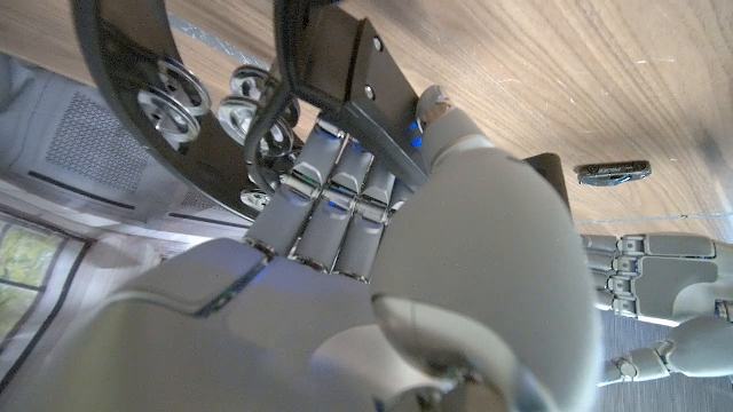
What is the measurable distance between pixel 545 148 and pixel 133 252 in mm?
632

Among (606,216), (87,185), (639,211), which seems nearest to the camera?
(87,185)

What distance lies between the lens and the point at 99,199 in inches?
15.83

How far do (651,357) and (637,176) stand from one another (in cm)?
21.9

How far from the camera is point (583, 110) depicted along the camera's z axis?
0.870 ft

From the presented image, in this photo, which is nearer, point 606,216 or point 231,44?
point 231,44

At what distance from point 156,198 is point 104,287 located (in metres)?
0.14

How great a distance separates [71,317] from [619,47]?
67.6 cm

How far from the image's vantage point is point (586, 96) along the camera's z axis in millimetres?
247

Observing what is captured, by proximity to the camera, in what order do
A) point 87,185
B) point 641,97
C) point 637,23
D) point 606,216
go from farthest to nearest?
point 606,216
point 87,185
point 641,97
point 637,23

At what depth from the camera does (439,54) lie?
0.23 meters

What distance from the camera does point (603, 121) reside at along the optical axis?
27.6 cm

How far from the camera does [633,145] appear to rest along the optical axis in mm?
305

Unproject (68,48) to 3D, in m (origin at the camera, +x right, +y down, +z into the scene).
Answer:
(-0.383, -0.194, 0.322)

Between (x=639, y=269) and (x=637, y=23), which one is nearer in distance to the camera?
(x=637, y=23)

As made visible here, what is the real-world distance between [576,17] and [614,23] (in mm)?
27

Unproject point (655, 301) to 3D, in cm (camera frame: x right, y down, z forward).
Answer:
(29.1, 8.2, 26.0)

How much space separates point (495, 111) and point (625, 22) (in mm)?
118

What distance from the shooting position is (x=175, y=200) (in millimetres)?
440

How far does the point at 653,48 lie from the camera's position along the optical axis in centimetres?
19.4

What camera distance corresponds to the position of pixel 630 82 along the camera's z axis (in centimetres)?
22.6

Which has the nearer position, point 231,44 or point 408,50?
point 408,50

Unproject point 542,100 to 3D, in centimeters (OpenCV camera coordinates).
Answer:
(17.6, -10.9, 26.2)
